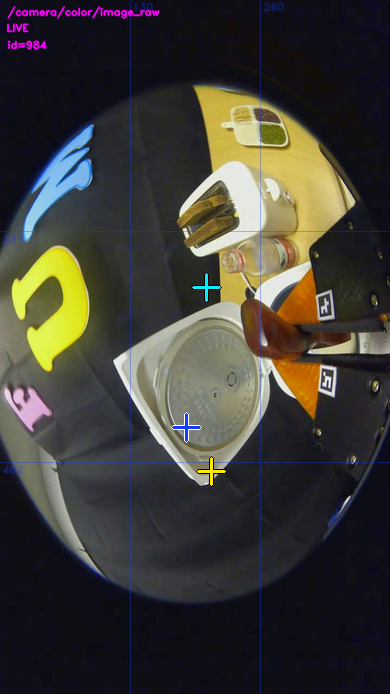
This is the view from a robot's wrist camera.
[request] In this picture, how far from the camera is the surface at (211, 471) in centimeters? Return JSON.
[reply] {"answer_cm": 21.2}
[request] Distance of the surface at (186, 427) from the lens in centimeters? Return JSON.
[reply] {"answer_cm": 21.0}
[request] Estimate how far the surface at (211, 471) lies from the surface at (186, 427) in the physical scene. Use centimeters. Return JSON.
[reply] {"answer_cm": 9.2}
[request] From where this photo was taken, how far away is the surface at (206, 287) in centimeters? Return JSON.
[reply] {"answer_cm": 59.8}
